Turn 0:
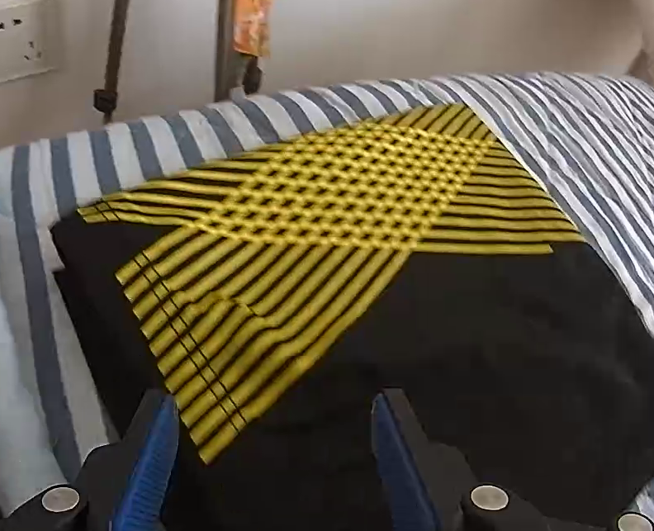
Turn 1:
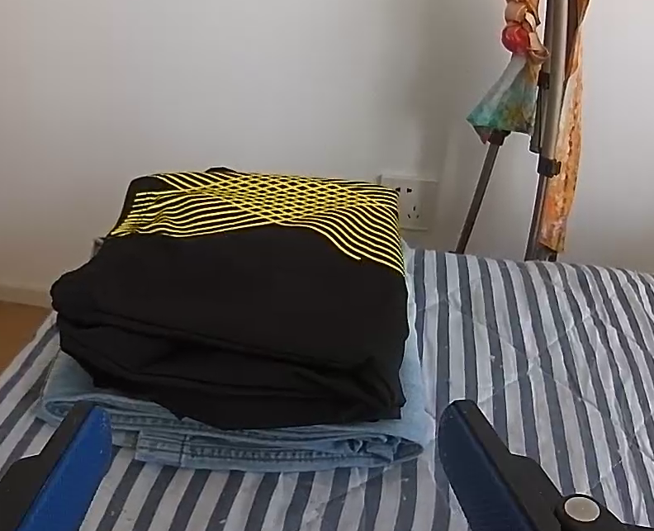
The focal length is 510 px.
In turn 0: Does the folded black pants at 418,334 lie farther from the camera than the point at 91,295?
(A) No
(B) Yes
B
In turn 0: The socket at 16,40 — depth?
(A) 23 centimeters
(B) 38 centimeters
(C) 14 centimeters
B
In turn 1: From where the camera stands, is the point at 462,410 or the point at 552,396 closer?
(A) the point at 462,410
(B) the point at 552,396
A
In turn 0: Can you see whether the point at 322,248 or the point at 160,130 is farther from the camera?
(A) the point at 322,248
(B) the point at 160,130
B
